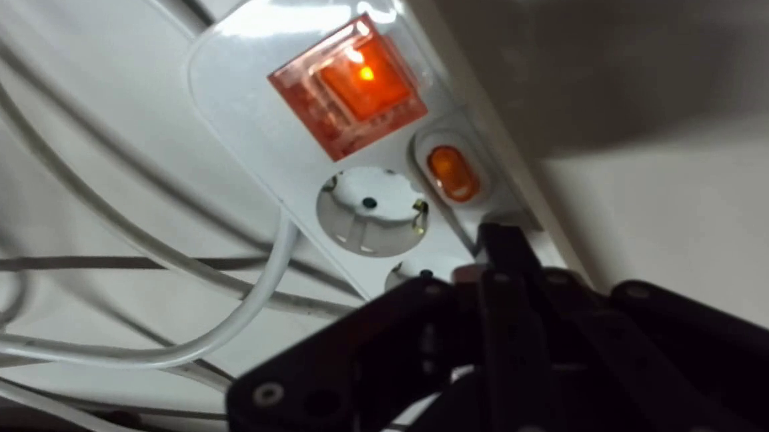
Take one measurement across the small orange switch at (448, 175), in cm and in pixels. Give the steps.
Real size ≈ 1.2 cm
Edges: (437, 183), (467, 163)
Size in pixels = √((467 - 437)² + (183 - 163)²) = 36 px
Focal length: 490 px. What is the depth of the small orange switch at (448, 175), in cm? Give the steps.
Distance from the camera = focal length × real size / size in pixels = 490 × 1.2 / 36 = 16.3 cm
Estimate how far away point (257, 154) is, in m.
0.163
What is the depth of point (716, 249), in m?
0.213
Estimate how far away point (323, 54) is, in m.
0.141
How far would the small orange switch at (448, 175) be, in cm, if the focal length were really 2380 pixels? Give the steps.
Distance from the camera = focal length × real size / size in pixels = 2380 × 1.2 / 36 = 79.3 cm
